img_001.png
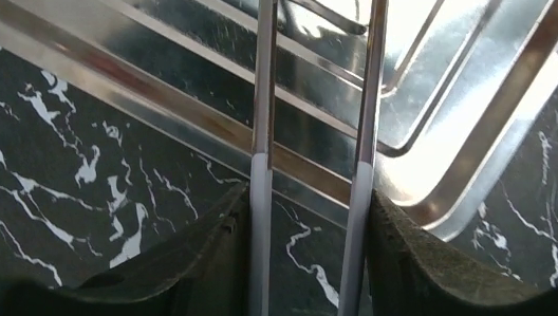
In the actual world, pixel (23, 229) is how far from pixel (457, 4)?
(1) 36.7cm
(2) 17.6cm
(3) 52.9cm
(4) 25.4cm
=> (4) 25.4cm
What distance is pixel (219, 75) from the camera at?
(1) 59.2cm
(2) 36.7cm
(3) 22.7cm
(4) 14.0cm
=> (3) 22.7cm
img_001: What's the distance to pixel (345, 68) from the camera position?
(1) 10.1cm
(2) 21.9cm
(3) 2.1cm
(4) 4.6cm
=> (2) 21.9cm
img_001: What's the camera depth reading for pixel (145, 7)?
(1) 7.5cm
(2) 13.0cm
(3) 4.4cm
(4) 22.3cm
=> (4) 22.3cm
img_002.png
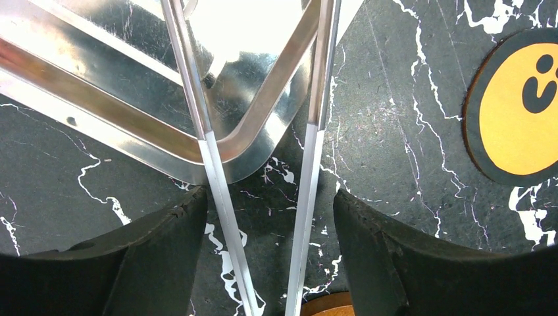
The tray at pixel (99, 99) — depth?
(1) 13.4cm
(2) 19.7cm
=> (1) 13.4cm
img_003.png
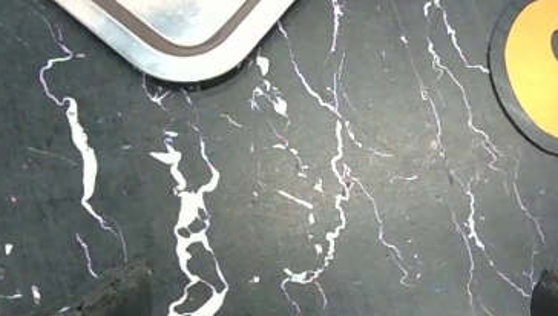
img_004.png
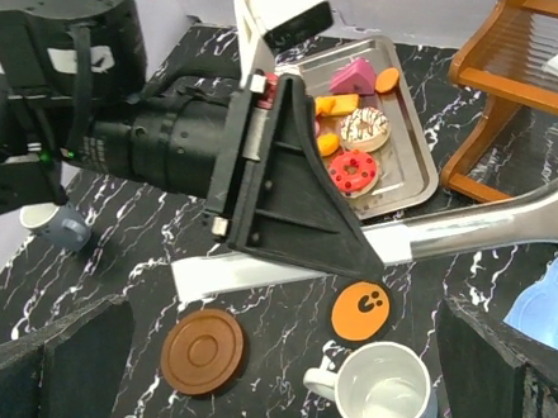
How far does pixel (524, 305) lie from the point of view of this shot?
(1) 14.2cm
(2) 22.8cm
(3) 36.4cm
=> (3) 36.4cm
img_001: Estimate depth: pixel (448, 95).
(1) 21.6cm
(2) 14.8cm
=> (1) 21.6cm
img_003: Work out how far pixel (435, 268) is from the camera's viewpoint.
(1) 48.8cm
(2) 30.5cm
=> (2) 30.5cm
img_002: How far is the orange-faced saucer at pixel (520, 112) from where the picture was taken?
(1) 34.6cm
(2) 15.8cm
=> (2) 15.8cm
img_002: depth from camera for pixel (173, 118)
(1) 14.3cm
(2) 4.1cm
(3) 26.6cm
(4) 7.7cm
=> (1) 14.3cm
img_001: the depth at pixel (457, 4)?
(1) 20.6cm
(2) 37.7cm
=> (1) 20.6cm
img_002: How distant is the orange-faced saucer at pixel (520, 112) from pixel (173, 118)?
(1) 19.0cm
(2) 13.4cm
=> (1) 19.0cm
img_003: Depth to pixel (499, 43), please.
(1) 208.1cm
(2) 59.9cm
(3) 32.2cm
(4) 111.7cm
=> (3) 32.2cm
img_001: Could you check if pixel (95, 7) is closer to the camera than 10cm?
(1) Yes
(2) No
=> (2) No
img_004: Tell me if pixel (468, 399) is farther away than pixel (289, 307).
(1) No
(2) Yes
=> (1) No
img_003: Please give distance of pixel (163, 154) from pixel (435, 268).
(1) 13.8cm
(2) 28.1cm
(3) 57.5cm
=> (1) 13.8cm
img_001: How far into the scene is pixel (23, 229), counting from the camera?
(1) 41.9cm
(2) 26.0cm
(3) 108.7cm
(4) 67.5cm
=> (2) 26.0cm
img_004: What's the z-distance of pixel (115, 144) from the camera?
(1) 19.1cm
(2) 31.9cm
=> (2) 31.9cm
